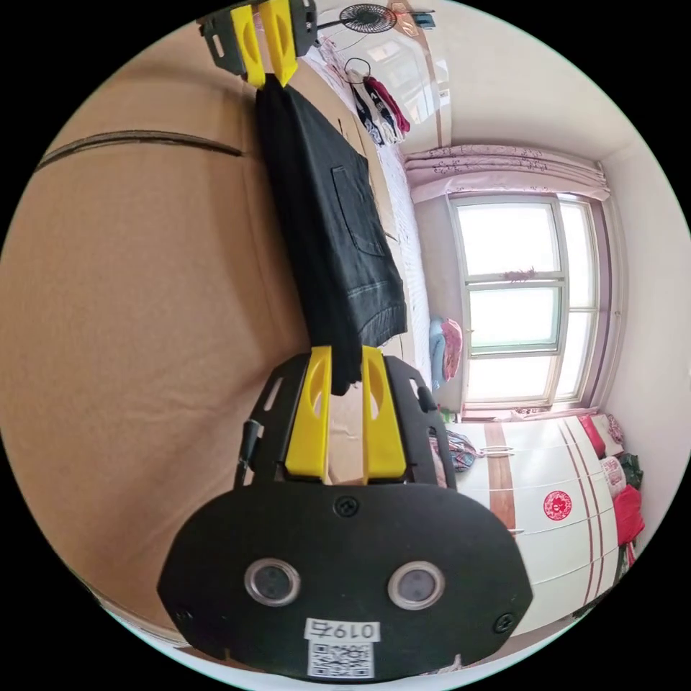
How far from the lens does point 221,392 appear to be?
12.4cm

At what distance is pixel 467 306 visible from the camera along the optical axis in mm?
2059

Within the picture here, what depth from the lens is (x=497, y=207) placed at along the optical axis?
1.578 meters

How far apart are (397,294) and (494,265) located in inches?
93.06

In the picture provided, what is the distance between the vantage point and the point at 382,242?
0.312m

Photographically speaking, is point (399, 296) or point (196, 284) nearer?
point (196, 284)

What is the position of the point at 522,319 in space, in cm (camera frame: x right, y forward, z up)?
(209.3, 189.3, 35.3)

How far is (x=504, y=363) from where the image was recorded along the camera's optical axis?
7.021 feet

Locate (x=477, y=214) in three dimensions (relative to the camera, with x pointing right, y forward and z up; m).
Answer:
(1.471, 1.720, 1.530)

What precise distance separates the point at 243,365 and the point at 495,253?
2.645m

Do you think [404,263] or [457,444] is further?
[457,444]

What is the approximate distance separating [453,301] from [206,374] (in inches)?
91.98

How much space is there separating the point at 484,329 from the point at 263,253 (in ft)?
8.637

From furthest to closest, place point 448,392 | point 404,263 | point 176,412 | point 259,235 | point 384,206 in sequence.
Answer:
point 448,392 > point 404,263 > point 384,206 > point 259,235 > point 176,412

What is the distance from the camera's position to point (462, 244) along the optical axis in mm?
1885

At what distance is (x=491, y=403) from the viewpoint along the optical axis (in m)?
2.349

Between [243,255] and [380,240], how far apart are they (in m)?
0.240

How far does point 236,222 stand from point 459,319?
235.0 centimetres

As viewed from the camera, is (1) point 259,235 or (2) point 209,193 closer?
(2) point 209,193

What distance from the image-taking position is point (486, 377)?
2306mm

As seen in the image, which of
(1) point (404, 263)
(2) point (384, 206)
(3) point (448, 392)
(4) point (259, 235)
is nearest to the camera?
(4) point (259, 235)

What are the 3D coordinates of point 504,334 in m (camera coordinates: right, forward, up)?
(1.909, 2.049, 0.183)

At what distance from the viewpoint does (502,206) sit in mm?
1540
